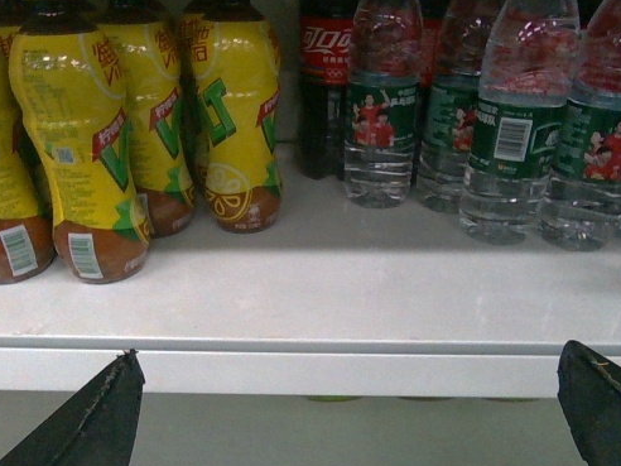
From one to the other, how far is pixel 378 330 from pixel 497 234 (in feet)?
0.52

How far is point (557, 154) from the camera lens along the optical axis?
0.41m

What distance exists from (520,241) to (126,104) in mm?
331

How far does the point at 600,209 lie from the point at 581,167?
0.126 feet

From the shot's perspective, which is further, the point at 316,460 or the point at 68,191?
the point at 316,460

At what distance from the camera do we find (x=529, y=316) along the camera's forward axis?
0.34 metres

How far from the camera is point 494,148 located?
0.39m

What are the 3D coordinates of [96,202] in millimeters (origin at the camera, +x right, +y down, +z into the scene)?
(-143, -20, 339)

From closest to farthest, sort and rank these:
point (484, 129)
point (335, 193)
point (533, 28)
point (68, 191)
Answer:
point (68, 191), point (533, 28), point (484, 129), point (335, 193)

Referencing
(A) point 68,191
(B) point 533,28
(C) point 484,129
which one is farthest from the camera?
(C) point 484,129

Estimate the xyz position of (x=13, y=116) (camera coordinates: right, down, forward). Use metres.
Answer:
(-0.195, -0.076, 0.333)

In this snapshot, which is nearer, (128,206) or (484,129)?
(128,206)

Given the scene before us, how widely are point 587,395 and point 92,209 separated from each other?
32.0 cm

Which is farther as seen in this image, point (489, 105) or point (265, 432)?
point (265, 432)

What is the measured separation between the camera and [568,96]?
1.253ft

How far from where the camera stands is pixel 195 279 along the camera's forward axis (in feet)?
1.24

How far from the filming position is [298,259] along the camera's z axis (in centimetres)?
40.6

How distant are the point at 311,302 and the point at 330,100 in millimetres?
228

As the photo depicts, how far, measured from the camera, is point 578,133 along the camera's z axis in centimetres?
38.5

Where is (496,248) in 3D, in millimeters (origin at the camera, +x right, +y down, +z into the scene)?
(154, 13, 425)

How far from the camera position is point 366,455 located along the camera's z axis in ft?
1.74

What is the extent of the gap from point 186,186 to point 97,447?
0.36 meters

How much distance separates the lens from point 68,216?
0.34 meters
